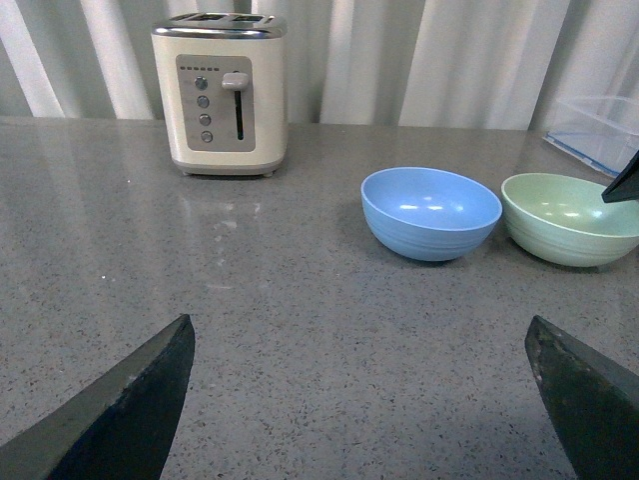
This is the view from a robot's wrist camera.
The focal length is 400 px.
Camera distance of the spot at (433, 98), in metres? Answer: 0.751 metres.
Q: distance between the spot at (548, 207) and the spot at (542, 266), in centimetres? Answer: 9.7 centimetres.
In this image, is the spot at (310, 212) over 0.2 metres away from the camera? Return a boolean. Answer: True
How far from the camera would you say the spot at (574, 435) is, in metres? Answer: 0.084 metres.
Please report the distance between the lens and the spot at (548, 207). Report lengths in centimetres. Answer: 44.9 centimetres.
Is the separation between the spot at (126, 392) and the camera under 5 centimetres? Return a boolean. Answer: False
